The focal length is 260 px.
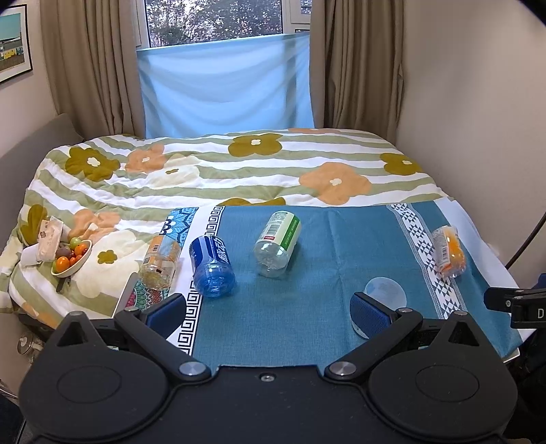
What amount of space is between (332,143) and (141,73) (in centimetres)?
130.8

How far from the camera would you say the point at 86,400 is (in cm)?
3.9

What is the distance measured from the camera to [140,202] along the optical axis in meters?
0.97

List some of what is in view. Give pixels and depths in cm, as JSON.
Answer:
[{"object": "cup", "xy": [386, 292], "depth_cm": 32.2}, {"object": "flowered quilt", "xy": [218, 171], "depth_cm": 106.7}]

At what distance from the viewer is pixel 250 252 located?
0.48 m

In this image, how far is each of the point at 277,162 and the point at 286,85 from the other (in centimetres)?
73.5

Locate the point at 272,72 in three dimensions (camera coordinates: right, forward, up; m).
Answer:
(0.022, 1.370, 1.042)

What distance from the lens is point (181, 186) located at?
1018mm

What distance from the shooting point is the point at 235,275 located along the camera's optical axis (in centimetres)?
44.4

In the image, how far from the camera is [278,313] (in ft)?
1.26

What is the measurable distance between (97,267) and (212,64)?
1.35 metres

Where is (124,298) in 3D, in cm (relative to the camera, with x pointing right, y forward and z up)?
(-24.9, 37.8, -10.4)

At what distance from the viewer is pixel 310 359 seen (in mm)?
326

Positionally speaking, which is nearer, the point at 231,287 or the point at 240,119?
the point at 231,287

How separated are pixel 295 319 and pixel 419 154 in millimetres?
1253

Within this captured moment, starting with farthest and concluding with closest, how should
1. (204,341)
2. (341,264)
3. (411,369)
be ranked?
(341,264)
(204,341)
(411,369)

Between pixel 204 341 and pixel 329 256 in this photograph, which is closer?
pixel 204 341

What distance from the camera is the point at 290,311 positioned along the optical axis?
1.267ft
